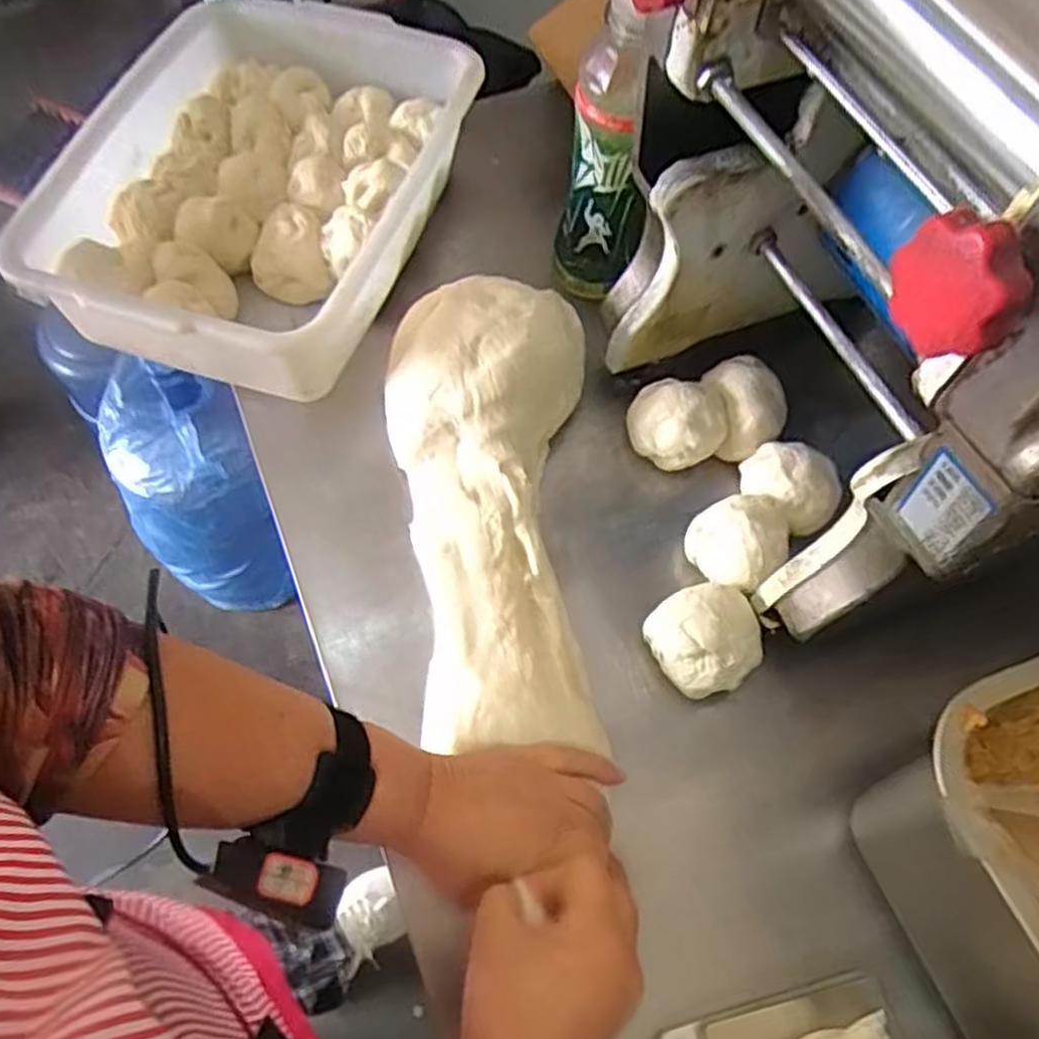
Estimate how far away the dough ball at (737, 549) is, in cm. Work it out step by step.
Edges: (683, 543), (790, 543)
Actual size ≈ 7.1 cm
Size in the image = 790 - 683 = 107 px
Focal length ≈ 810 px
Distance = focal length * actual size / size in the image = 810 * 7.1 / 107 = 53.7 cm
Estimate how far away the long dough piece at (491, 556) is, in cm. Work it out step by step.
Edges: (478, 273), (507, 743)
Actual size ≈ 31.9 cm
Size in the image = sqrt((507 - 478)^2 + (743 - 273)^2) = 471 px
Distance = focal length * actual size / size in the image = 810 * 31.9 / 471 = 54.9 cm
